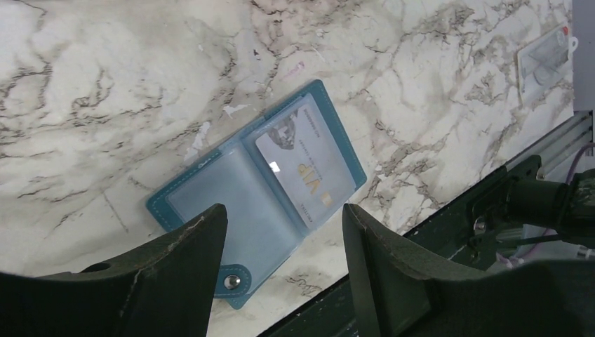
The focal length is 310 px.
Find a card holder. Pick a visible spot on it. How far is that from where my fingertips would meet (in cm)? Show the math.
Where the fingertips would meet: pixel (285, 210), depth: about 14.9 cm
Card holder: pixel (281, 172), depth: about 22.6 cm
Ahead = object depth - fingertip depth = 22.6 - 14.9 = 7.7 cm
Right of the fingertips: about -0.7 cm
Down from the fingertips: about -1.9 cm
Distance = sqrt(ahead^2 + right^2 + down^2) = sqrt(7.7^2 + (-0.7)^2 + (-1.9)^2) = 8.0 cm
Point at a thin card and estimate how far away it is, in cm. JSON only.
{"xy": [296, 145], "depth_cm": 23.1}
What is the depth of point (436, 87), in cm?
33.1
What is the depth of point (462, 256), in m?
0.39
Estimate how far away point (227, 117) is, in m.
0.21
